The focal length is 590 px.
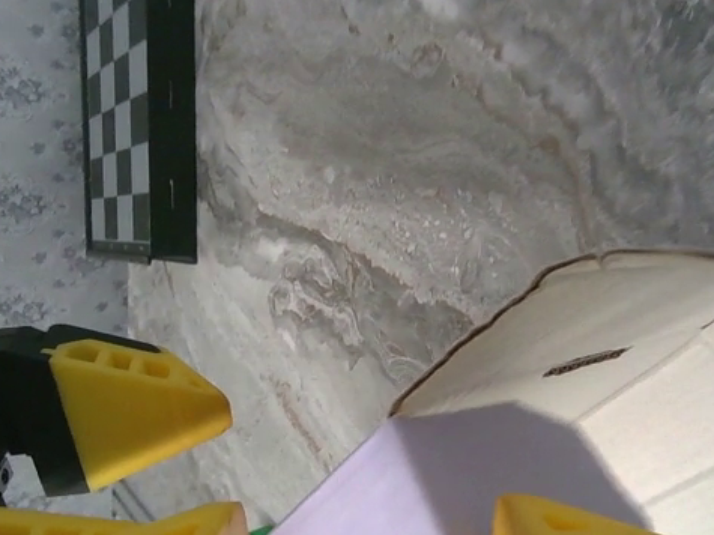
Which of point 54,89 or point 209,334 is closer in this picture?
point 209,334

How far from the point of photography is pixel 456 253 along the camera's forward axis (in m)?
0.282

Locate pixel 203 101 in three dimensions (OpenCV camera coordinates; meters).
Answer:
(-0.125, -0.135, 0.488)

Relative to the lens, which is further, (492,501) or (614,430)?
(614,430)

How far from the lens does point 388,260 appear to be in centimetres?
31.9

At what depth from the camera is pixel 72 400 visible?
0.650 ft

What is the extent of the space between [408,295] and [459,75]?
0.360 feet

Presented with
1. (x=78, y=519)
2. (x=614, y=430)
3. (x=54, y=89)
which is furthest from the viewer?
(x=54, y=89)

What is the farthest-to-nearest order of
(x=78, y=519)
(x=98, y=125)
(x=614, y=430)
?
(x=98, y=125)
(x=614, y=430)
(x=78, y=519)

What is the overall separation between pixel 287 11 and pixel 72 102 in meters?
0.348

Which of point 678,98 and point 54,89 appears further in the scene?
point 54,89

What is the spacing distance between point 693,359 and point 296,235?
250 mm

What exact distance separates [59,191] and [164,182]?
8.40 inches

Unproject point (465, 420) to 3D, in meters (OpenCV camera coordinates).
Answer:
(0.023, 0.032, 0.120)

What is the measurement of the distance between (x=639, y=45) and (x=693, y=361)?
0.373 ft

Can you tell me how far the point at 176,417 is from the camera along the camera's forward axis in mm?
206

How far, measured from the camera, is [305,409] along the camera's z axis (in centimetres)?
38.4

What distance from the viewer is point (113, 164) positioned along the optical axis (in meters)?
0.543

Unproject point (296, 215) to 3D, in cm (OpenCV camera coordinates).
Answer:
(-3.9, -3.3, 38.6)

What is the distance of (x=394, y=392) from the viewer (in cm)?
31.7

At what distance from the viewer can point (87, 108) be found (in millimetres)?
596

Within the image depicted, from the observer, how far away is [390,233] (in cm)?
31.8

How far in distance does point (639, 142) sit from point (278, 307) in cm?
25.9
